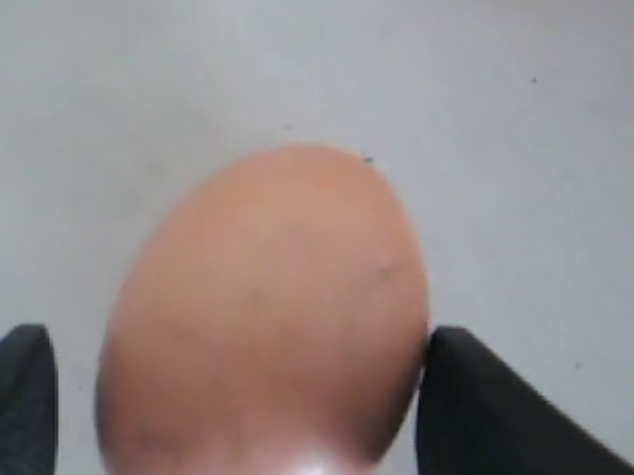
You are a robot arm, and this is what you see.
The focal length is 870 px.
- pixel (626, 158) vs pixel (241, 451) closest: Pixel (241, 451)
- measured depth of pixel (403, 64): 15.3 centimeters
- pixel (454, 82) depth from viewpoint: 15.5 centimeters
